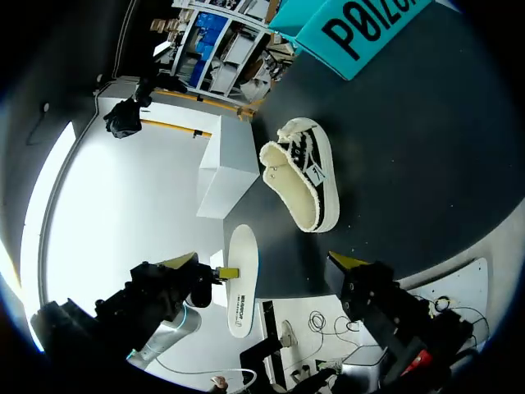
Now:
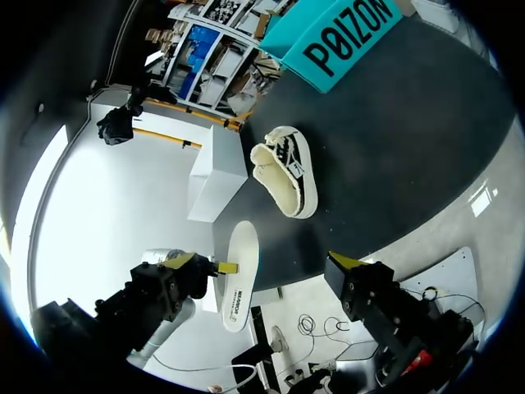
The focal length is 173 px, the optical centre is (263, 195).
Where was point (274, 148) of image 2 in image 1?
[288, 146]
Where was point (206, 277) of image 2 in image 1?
[211, 289]
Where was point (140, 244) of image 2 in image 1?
[151, 236]
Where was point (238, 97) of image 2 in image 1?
[251, 83]
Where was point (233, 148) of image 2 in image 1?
[244, 141]
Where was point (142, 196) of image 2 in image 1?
[153, 188]
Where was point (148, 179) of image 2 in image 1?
[158, 170]
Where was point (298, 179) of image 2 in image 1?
[317, 187]
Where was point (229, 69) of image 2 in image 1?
[240, 55]
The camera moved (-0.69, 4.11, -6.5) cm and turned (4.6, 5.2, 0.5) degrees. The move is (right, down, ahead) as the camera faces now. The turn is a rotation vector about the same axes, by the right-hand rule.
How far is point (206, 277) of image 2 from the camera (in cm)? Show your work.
In image 1: (211, 289)
Lens distortion: too large to triangulate
Depth by eye ≈ 38.1 cm
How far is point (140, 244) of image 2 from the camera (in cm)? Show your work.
In image 1: (151, 236)
Lens distortion: too large to triangulate
Depth by eye ≈ 122.3 cm
